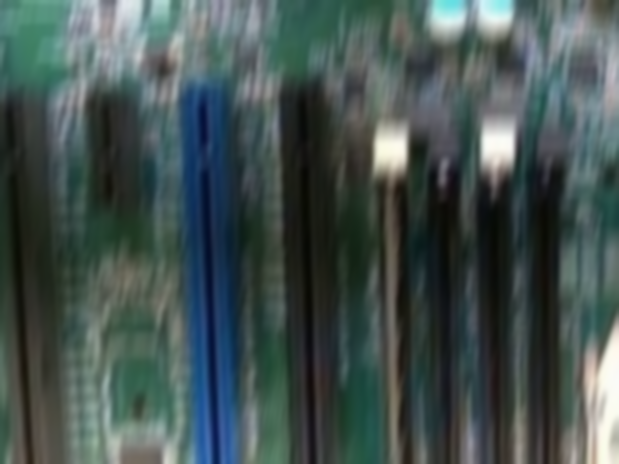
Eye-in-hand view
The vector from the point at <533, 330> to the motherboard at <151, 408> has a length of 8.5 cm.
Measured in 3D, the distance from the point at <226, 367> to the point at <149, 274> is 2.8 cm.
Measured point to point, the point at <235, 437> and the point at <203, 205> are 5.0 cm apart.
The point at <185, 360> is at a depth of 19.8 cm.
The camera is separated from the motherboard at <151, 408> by 19.9 cm.
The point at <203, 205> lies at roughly 18.6 cm from the camera.
